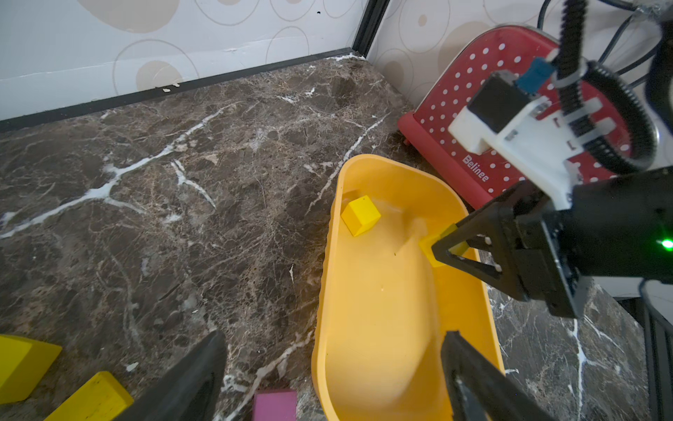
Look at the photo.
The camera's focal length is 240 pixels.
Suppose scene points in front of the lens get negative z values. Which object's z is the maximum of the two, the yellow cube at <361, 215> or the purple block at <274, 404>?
the purple block

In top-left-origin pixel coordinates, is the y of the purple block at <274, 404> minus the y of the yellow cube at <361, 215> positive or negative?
positive

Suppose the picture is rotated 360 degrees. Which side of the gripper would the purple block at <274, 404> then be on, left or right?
left

